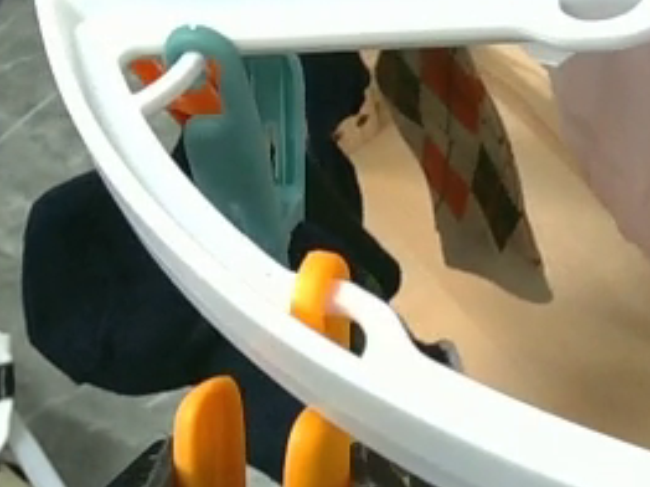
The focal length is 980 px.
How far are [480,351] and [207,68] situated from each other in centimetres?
47.7

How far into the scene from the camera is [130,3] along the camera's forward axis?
0.17m

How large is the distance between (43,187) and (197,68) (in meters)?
0.63

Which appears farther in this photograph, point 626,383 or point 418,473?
point 626,383

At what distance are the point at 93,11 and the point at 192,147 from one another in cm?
3.2

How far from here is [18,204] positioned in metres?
0.75

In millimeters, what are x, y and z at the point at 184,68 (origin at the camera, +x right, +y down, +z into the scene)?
(-23, -28, 160)

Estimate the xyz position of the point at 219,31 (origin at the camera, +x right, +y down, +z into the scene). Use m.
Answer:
(-0.017, -0.034, 0.163)

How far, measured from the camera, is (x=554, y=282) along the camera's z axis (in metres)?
0.63

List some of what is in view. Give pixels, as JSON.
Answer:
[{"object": "hanger", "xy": [556, 468]}]

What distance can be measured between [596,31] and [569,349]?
1.607ft

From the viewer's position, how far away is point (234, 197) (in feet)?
0.58

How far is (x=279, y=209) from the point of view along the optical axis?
18.8 cm

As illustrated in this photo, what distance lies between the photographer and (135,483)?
0.12 meters

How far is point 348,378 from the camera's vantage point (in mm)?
117

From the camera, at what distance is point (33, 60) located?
82.6 cm
